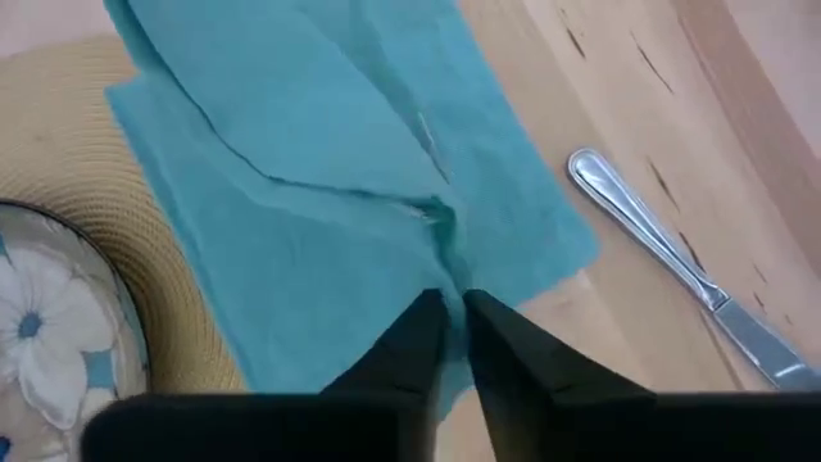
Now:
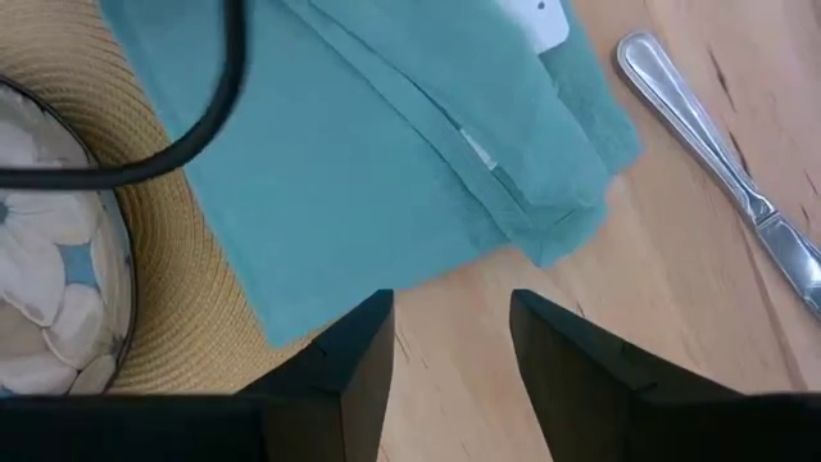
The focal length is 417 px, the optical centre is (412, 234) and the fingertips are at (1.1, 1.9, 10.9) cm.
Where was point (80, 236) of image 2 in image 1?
[102, 343]
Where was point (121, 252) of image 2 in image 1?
[139, 357]
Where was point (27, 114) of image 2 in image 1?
[62, 238]
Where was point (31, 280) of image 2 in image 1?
[57, 386]
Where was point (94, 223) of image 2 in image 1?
[115, 329]
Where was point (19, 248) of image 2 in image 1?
[48, 355]
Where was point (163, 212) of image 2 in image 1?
[179, 329]
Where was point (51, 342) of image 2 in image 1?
[70, 444]
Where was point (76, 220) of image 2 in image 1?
[98, 324]
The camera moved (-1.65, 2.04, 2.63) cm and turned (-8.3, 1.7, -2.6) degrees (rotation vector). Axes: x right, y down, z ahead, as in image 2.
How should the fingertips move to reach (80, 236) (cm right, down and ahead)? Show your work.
Match in image 1: (102, 343)
Lens distortion: small
With the camera's turn undone = (102, 343) rotated by (8.3, -1.7, 2.6) degrees = (87, 268)
Parallax in y = 268 − 236 = 32 px
Pixels from centre = 268 − 234 = 34 px
Depth = (focal length × move down − pixels from centre × move ahead) / parallax = (417 × 2.04 − 34 × 2.63) / 32 = (850.68 − 89.42) / 32 = 761.26 / 32 = 23.8 cm
Right of the camera ≈ -19.3 cm
Down from the camera ≈ 0.1 cm
Offset = (right, down, depth) − fingertips = (-19.3, 0.1, 23.8) − (1.1, 1.9, 10.9) = (-20.4, -1.8, 12.9) cm
Between the fingers? no
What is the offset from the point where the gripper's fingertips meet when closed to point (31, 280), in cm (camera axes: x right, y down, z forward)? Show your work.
Match in image 1: (57, 386)
Lens distortion: small
With the camera's turn undone = (57, 386) rotated by (8.3, -1.7, 2.6) degrees = (44, 308)
Parallax in y = 308 − 280 = 28 px
Pixels from centre = 308 − 234 = 74 px
Depth = (focal length × move down − pixels from centre × move ahead) / parallax = (417 × 2.04 − 74 × 2.63) / 28 = (850.68 − 194.62) / 28 = 656.06 / 28 = 23.4 cm
Right of the camera ≈ -21.7 cm
Down from the camera ≈ 2.6 cm
Offset = (right, down, depth) − fingertips = (-21.7, 2.6, 23.4) − (1.1, 1.9, 10.9) = (-22.8, 0.7, 12.5) cm
Between the fingers? no
